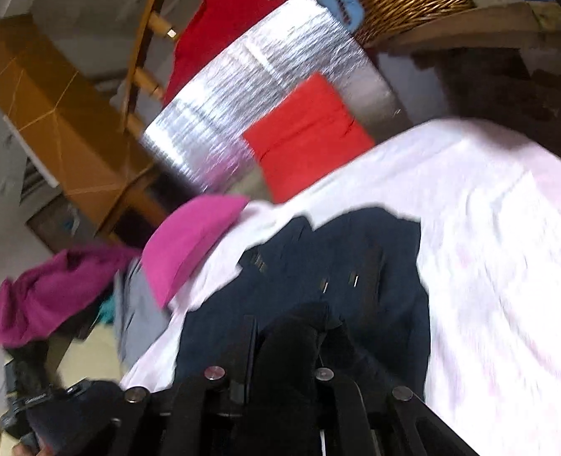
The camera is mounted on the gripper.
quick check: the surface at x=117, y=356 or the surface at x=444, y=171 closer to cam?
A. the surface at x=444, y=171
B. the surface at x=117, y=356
A.
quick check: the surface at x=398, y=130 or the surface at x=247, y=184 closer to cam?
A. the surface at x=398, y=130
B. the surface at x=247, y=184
A.
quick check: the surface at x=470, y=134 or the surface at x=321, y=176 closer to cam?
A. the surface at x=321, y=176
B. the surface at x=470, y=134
B.
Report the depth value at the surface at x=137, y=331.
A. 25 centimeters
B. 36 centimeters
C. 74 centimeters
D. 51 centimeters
C.
